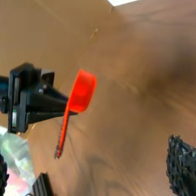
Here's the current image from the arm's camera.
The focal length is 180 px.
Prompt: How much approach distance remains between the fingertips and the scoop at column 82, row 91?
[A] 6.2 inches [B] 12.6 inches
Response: [A]

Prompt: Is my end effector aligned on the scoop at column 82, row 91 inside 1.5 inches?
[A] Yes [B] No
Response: [A]

